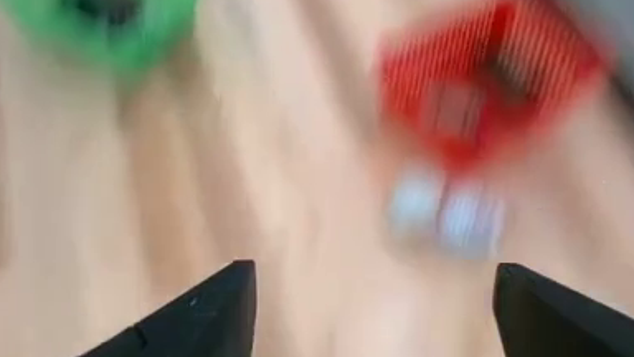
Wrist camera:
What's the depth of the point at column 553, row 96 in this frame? 44.4 cm
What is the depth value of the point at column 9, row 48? 47.0 cm
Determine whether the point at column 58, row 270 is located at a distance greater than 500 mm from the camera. nope
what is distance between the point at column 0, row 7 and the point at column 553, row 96 49.6 cm
